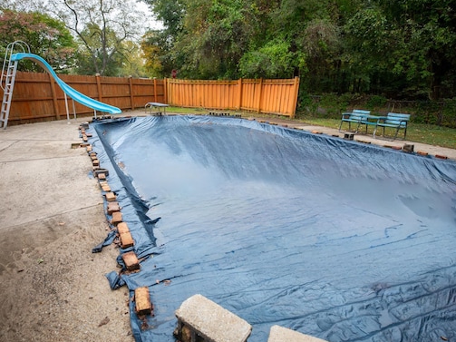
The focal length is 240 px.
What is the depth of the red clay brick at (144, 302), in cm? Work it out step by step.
Edge pixels: (141, 286), (144, 314)
Physical span ≈ 16.6 cm
Span in pixels = √((144 − 141)² + (314 − 286)²) = 28 px
Depth = focal length × physical span / span in pixels = 240 × 16.6 / 28 = 142.3 cm
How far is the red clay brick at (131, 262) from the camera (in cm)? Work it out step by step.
Edge pixels: (128, 251), (133, 270)
Physical span ≈ 14.2 cm
Span in pixels = √((133 − 128)² + (270 − 251)²) = 20 px
Depth = focal length × physical span / span in pixels = 240 × 14.2 / 20 = 170.4 cm
